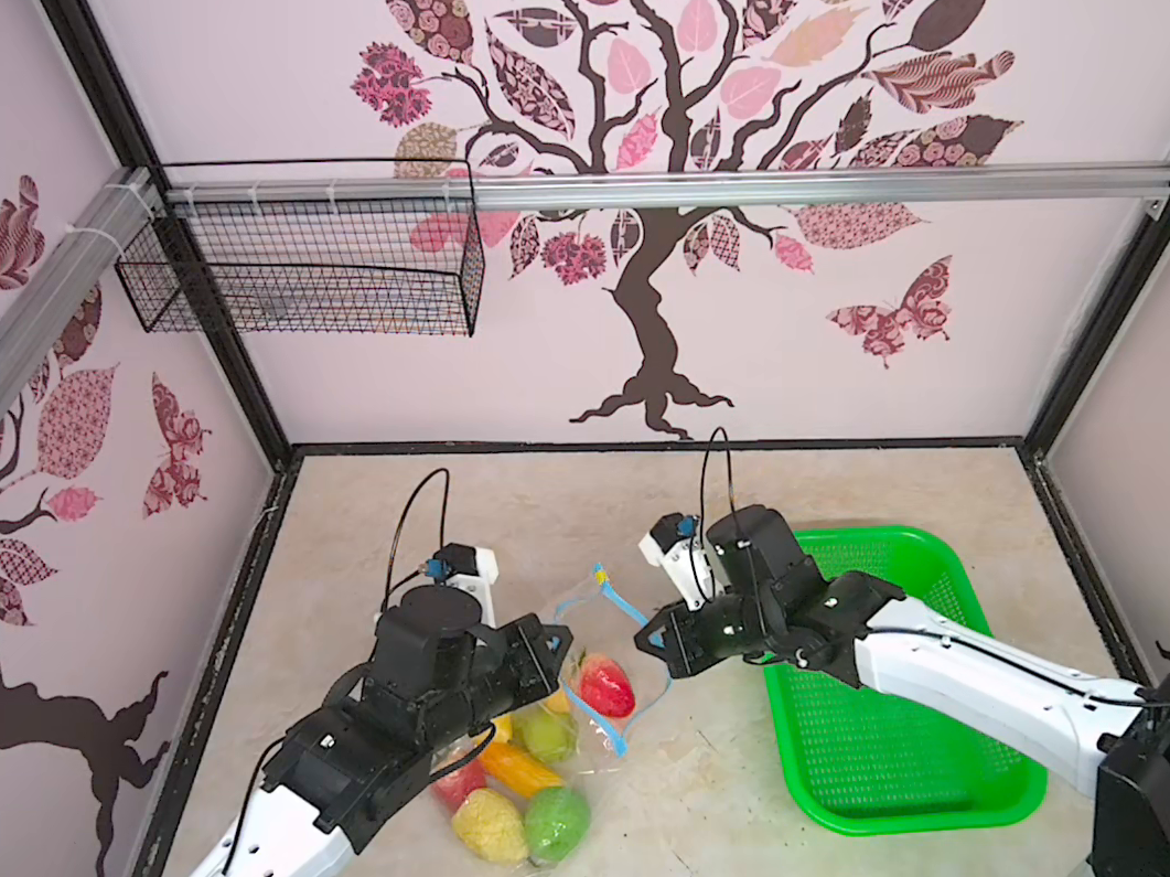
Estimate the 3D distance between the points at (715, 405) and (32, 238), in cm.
85.2
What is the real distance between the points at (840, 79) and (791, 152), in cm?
9.2
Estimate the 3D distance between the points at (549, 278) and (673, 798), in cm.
67.4
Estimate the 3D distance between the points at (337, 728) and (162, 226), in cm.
71.2
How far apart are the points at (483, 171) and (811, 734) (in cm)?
76.6
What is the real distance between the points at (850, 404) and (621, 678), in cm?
63.8
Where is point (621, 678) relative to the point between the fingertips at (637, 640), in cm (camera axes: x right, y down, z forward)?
-1.7, 4.1, 0.8
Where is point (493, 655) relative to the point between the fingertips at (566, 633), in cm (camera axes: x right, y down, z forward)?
-5.0, 0.3, -10.5
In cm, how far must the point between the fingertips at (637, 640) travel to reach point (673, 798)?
20.6
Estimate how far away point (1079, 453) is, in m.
1.224
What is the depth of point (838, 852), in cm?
85.9
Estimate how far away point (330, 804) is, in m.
0.492
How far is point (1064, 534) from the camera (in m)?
1.186
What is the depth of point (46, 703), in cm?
79.1
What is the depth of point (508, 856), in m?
0.826
